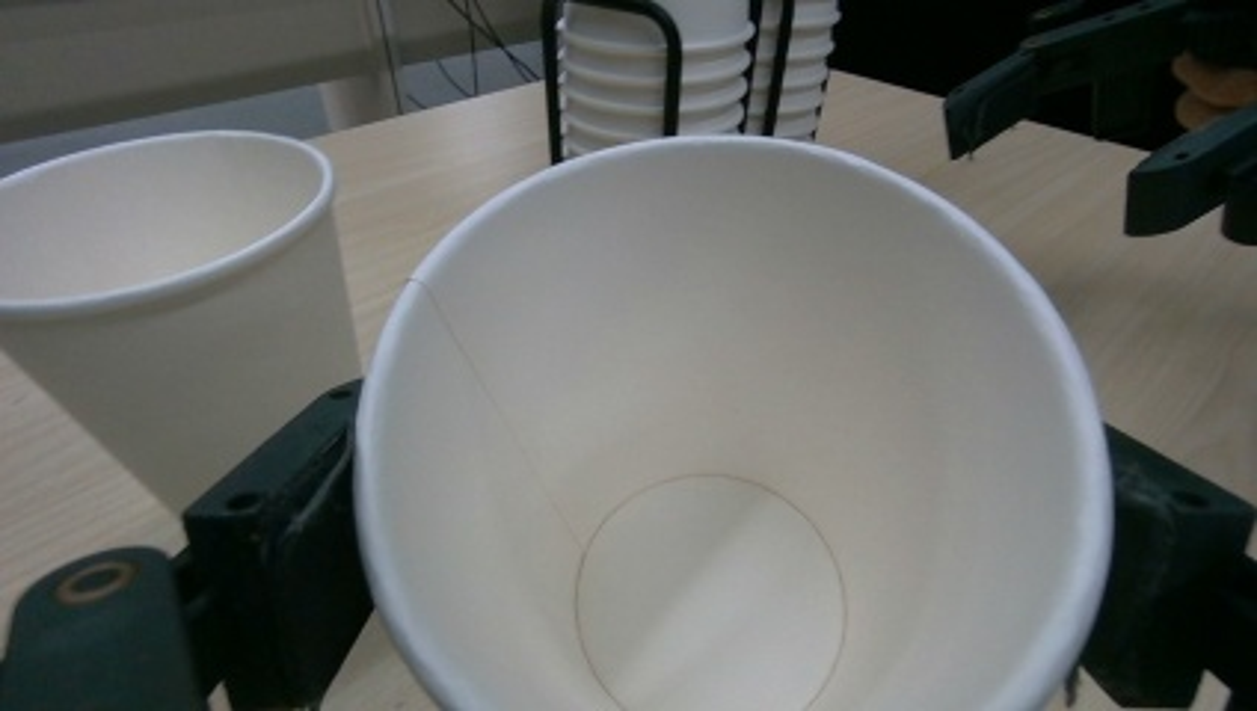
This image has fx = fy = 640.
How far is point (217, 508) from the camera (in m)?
0.061
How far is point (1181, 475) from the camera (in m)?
0.064
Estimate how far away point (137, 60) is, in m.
1.230
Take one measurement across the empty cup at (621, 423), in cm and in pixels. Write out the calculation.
Real span ≈ 7.9 cm
Edge pixels: (357, 423), (1101, 423)
Apparent span = 1101 - 357 = 744 px
